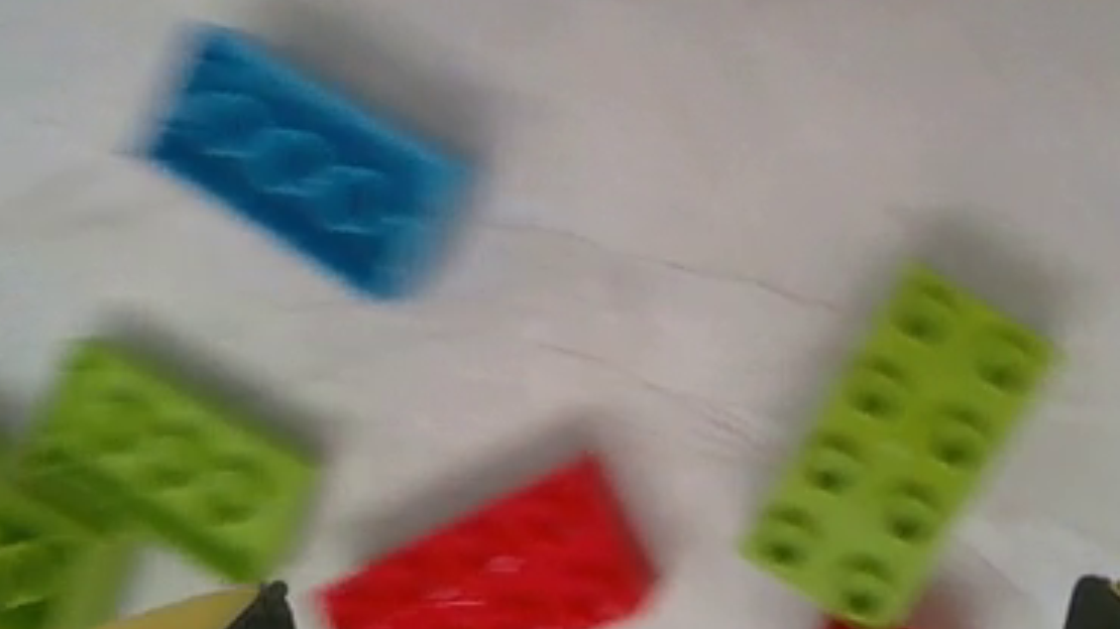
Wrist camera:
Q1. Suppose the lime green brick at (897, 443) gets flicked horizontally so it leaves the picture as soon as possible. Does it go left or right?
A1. right

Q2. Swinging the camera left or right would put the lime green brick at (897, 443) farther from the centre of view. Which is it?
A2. left

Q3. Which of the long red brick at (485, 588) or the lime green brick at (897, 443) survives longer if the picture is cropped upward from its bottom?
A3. the lime green brick

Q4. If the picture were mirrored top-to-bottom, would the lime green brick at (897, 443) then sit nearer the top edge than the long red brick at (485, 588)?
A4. no

